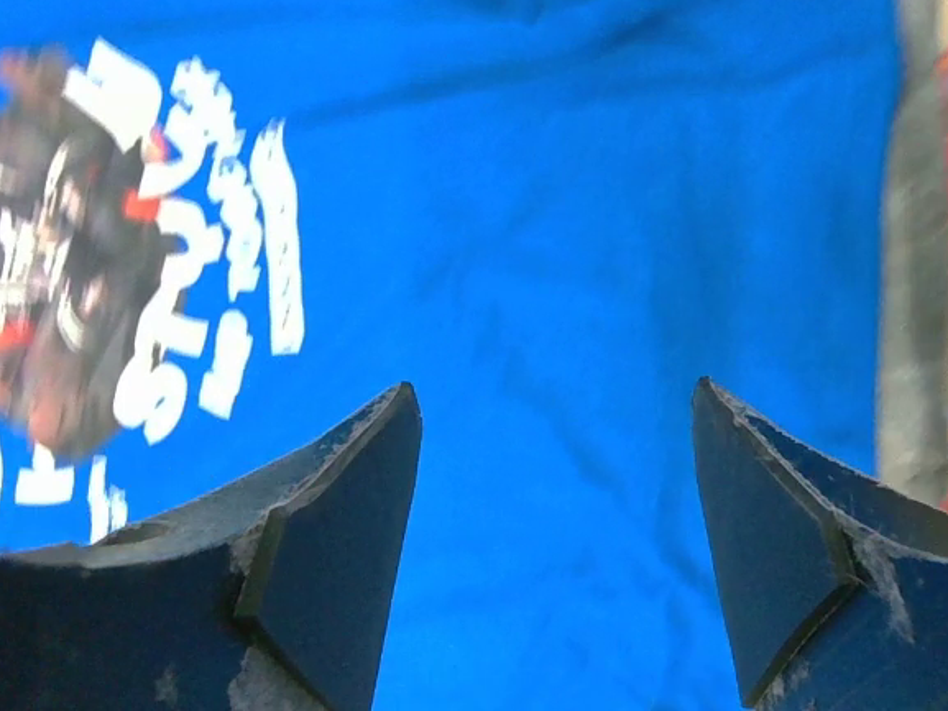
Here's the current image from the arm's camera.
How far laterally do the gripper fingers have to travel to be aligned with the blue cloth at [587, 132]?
0.4 inches right
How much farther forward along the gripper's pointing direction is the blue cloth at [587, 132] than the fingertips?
About 5.5 inches
